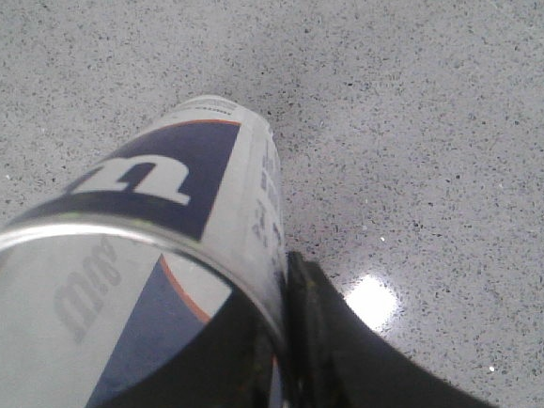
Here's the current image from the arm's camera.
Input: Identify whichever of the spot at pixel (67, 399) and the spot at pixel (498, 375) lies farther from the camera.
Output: The spot at pixel (498, 375)
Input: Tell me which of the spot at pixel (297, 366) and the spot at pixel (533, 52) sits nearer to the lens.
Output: The spot at pixel (297, 366)
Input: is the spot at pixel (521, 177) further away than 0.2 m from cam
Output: Yep
